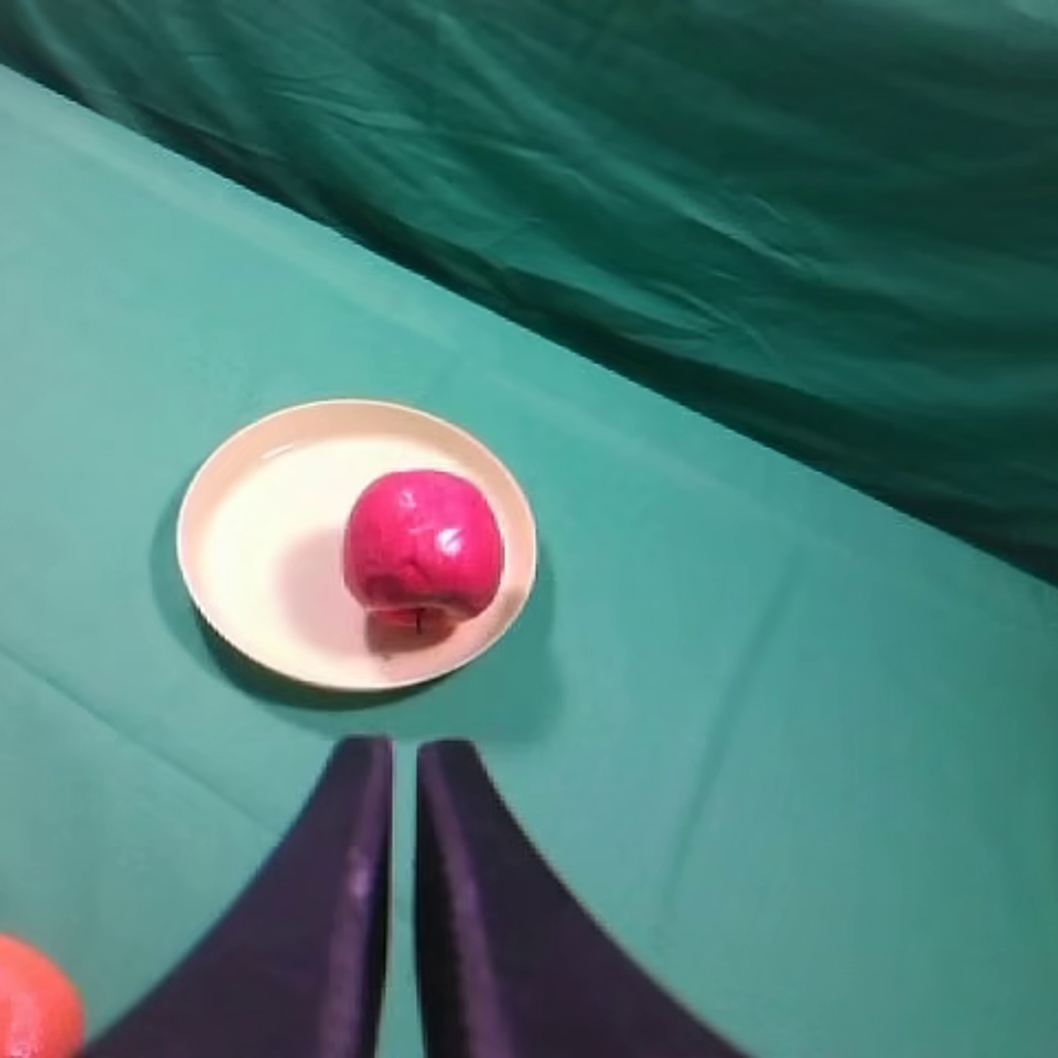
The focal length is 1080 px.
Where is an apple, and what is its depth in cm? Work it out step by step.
Pixel: (422, 549)
Edge pixels: (344, 552), (503, 552)
Span in the image = 503 − 344 = 159 px
True span ≈ 7.3 cm
Depth = focal length × true span ÷ span in the image = 1080 × 7.3 ÷ 159 = 49.6 cm
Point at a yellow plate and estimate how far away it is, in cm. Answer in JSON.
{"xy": [256, 519], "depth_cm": 56.6}
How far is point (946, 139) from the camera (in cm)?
49.7
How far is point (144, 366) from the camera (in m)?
0.633
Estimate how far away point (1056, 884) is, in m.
0.500
